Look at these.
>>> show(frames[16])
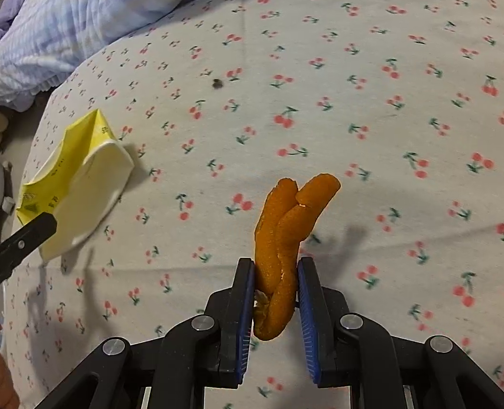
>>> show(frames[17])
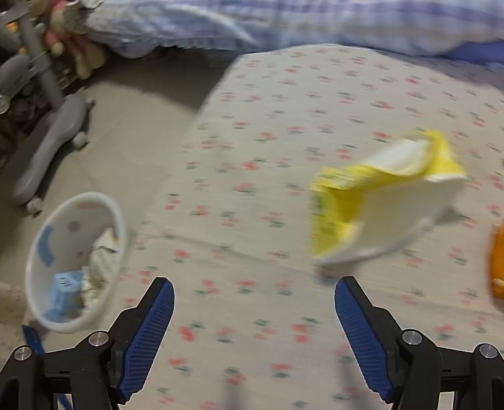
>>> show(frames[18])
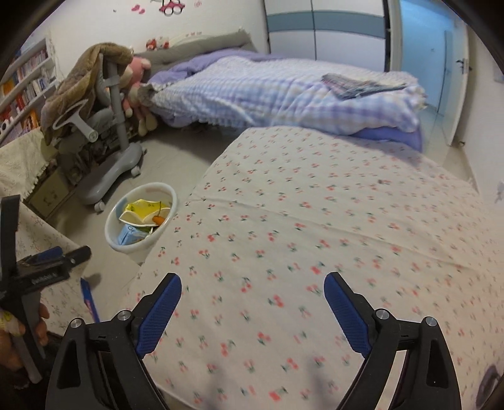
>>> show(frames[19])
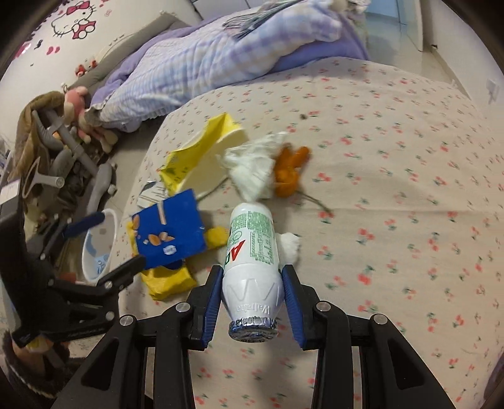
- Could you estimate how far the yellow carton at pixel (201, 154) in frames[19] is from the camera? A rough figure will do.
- Roughly 23 centimetres
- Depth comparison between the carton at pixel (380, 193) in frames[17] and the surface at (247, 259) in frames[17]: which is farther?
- The surface at (247, 259) in frames[17]
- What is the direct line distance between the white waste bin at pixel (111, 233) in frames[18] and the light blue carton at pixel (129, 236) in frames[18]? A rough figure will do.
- Roughly 5 centimetres
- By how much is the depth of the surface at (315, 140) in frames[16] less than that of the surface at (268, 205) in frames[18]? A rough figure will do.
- 13 centimetres
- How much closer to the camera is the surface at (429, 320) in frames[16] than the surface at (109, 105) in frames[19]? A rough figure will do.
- 67 centimetres
